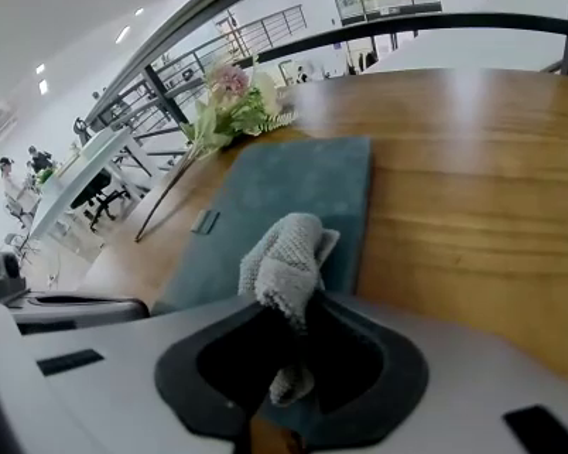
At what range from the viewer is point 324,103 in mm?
265

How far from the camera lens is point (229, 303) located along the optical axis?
9.3cm

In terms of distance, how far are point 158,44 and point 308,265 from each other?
2.882 feet

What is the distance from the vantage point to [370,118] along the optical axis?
0.679ft

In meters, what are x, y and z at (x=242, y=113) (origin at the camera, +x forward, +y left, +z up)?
(0.280, 0.063, 0.163)

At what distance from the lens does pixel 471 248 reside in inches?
4.14

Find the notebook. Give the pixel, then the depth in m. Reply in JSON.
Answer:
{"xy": [279, 201], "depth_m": 0.165}

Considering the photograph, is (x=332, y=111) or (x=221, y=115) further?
(x=221, y=115)

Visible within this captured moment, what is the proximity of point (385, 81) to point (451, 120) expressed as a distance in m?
0.138

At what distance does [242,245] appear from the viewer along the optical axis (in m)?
0.156

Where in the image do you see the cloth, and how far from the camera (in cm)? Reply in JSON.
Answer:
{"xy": [288, 258], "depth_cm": 10.8}

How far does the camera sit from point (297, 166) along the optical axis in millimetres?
179

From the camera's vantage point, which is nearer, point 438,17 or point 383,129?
point 383,129

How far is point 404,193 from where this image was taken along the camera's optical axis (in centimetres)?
14.4

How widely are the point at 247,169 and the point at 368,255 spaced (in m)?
0.139

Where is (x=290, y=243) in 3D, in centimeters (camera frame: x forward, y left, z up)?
(11.3, -0.3, -0.9)

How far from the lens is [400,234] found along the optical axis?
0.131 meters

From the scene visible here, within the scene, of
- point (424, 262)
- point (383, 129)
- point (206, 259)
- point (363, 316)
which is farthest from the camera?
point (383, 129)

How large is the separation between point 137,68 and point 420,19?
1.048m
